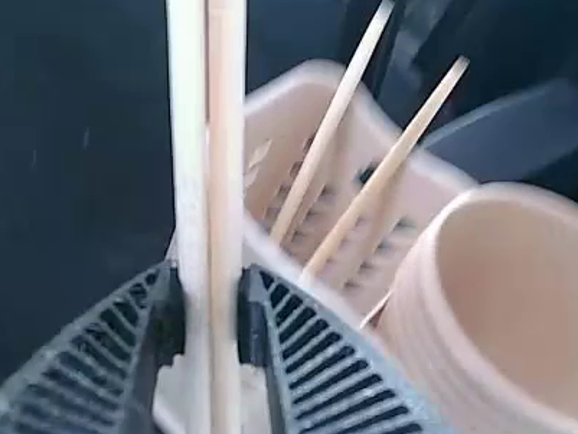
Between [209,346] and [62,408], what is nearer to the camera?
[62,408]

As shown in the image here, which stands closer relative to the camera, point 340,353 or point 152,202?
point 340,353

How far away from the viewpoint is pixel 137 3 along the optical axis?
0.437 metres

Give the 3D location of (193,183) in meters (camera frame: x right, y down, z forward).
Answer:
(-0.018, -0.006, 0.120)

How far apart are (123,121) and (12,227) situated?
9.1 centimetres

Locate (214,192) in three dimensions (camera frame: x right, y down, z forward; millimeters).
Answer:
(-14, -5, 124)

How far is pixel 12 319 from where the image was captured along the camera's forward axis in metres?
0.294

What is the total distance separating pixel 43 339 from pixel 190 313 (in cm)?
19.0

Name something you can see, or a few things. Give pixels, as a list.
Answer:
- basket (291, 117)

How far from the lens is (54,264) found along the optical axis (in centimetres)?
31.3

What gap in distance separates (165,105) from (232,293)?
0.278 metres

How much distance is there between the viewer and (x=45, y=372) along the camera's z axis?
94mm

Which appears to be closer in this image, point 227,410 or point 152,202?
point 227,410

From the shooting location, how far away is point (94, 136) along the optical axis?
1.177 feet

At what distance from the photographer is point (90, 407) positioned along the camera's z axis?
9.0 centimetres

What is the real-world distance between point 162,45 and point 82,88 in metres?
0.069

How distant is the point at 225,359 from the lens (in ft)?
0.446

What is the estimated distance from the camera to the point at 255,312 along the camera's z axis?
0.398 feet
